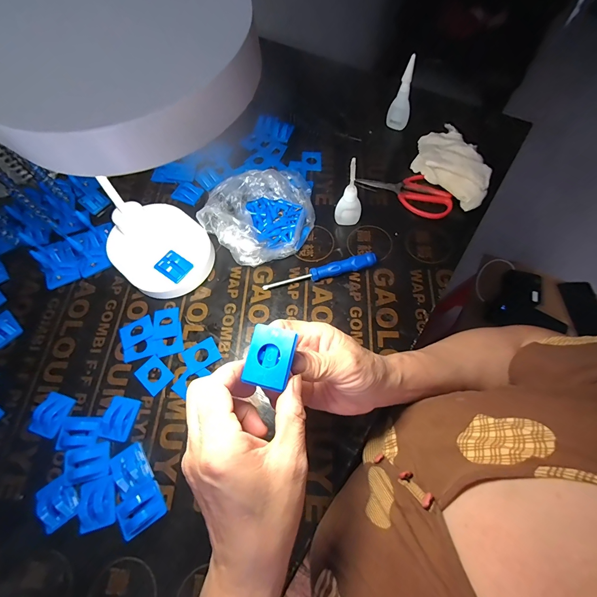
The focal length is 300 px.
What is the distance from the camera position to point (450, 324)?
3.837 ft

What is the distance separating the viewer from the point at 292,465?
0.608 feet

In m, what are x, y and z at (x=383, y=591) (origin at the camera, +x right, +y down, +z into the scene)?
(0.055, 0.188, 0.194)

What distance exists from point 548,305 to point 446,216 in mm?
478

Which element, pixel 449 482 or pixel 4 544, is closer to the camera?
pixel 449 482

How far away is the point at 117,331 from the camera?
395 mm

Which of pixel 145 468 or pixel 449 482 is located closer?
pixel 449 482

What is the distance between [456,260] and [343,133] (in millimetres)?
295

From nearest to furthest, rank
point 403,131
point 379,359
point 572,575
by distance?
point 572,575, point 379,359, point 403,131

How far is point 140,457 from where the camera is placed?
329 mm

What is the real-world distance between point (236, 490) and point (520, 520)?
0.535 ft

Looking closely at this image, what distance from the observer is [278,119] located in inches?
21.47

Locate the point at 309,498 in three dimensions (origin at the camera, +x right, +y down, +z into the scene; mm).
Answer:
(11, 203, 307)

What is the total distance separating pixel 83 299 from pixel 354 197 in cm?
39.5

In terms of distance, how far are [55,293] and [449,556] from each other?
520 mm

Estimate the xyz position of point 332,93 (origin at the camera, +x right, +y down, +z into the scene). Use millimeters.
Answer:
(62, -372, 551)

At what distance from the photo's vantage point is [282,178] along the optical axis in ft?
1.457

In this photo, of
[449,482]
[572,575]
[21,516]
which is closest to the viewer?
[572,575]

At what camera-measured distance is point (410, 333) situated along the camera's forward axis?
0.377 metres

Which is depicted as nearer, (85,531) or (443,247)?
(85,531)

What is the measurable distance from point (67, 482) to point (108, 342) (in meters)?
0.155

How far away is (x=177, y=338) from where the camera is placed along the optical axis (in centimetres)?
38.5

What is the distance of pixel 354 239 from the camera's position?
1.431ft
